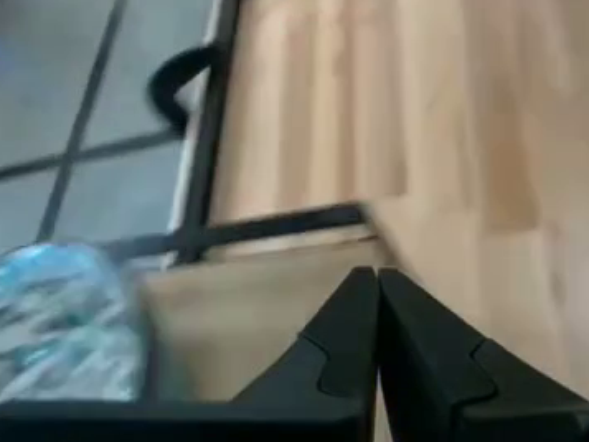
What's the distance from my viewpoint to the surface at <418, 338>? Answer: I'd estimate 2.9 inches.
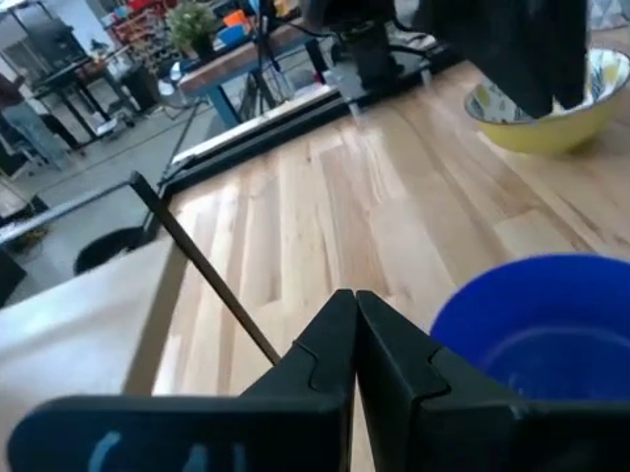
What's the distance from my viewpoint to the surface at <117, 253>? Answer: I'd estimate 21.1 inches.
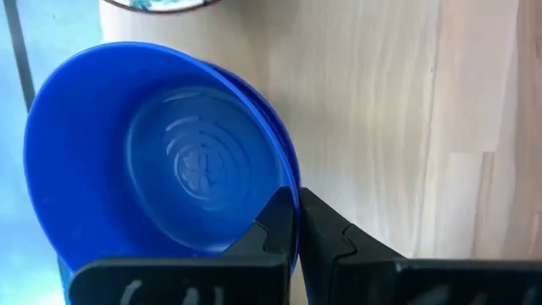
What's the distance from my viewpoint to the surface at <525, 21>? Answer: I'd estimate 9.7 inches.
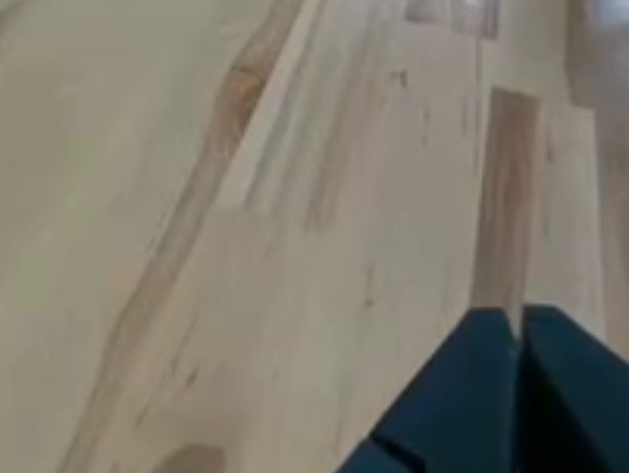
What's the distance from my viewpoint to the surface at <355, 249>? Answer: I'd estimate 13.1 inches.
